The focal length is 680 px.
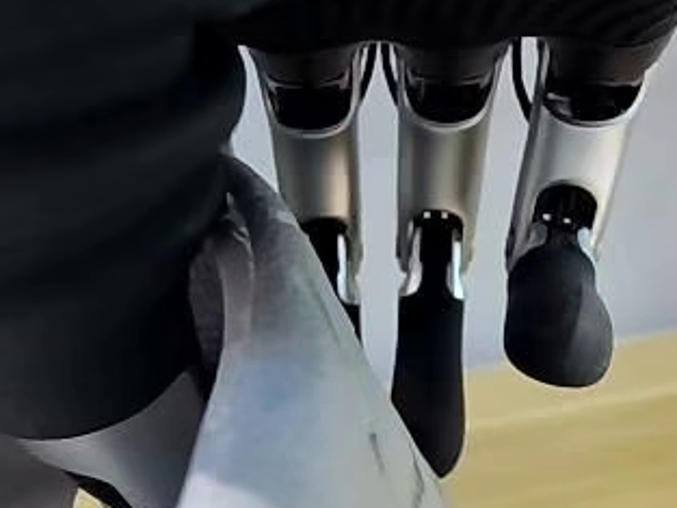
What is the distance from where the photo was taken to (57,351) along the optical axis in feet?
0.250

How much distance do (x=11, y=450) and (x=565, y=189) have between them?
0.130m

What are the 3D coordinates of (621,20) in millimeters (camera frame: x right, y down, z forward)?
(34, -27, 85)

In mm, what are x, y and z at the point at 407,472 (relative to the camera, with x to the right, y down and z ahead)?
(7, 24, 71)

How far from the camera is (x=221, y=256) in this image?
8.1 centimetres

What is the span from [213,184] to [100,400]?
0.030 m

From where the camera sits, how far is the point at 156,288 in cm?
7.7

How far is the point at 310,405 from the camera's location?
62mm

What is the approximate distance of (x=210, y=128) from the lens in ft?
0.221

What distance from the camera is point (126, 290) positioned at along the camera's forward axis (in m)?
0.074

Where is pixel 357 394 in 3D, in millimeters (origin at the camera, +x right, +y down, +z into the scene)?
(2, 14, 69)

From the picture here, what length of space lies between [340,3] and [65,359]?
0.049m

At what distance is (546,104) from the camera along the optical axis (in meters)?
0.131

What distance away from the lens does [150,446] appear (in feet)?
0.295

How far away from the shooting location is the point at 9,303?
70 millimetres
